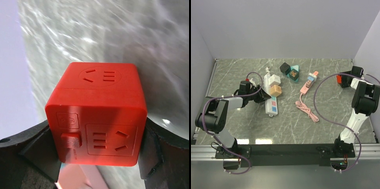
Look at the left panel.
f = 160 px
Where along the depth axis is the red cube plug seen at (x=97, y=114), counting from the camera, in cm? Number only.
9.0
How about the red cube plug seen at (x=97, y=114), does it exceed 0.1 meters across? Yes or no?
no
